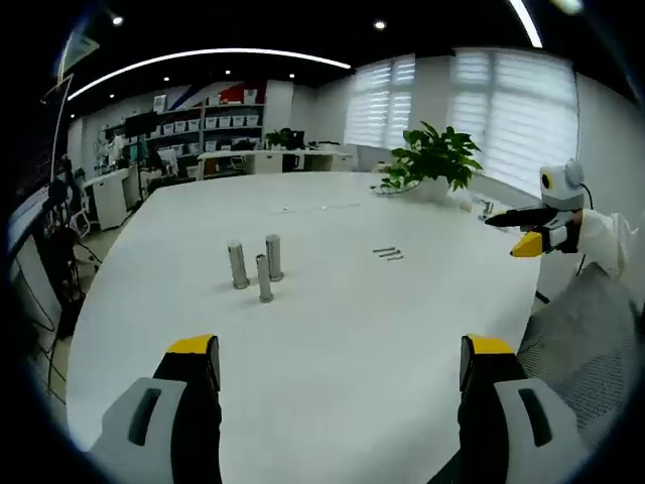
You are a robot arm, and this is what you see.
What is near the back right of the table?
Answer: A leafy green potted plant
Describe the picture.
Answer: A wide-angle view of a white table in a workshop-like room, with three upright metal cylinders, a few small dark pins and a leafy plant on it, gripper jaws in the foreground, and another robot gripper at the right.
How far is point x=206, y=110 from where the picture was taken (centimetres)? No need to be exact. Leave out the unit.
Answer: 341
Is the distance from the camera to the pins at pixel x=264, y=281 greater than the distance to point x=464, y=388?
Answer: yep
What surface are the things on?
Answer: A large white table
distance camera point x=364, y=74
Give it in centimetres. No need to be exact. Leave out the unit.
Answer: 292
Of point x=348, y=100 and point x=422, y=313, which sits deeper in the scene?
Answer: point x=348, y=100
